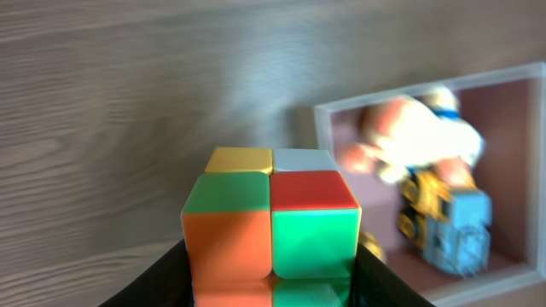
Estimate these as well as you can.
depth of the point at x=35, y=115
Report lengths in centimeters. Number only.

24.7

what's the real distance the point at x=52, y=29 to the point at x=113, y=232
Report lengths in centimeters. Number only.

19.4

Quick one: the point at x=113, y=232 nearer the lens than the point at x=250, y=205?

no

In this picture, how far from the camera is the point at x=52, y=29 in centimeters? Number only.

23.7

From where this photo was taken, how far away is the point at x=135, y=83 in centimeters? Number only.

25.6

Find the real distance, not the image one, between the point at x=384, y=173 and the point at x=35, y=115. Report lengths in centimeters. Number only.

34.0

